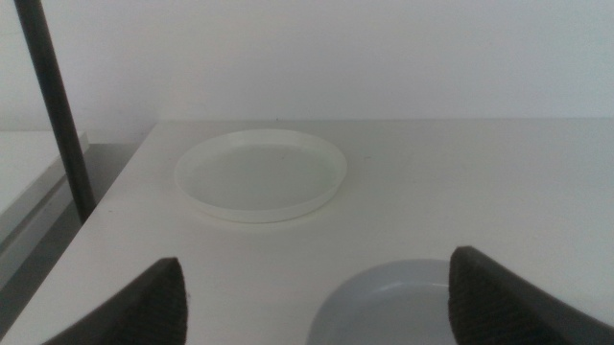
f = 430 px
Q: How far are the tips of the gripper jaws from the dark upright post @ [57, 105]?
A: 0.387 m
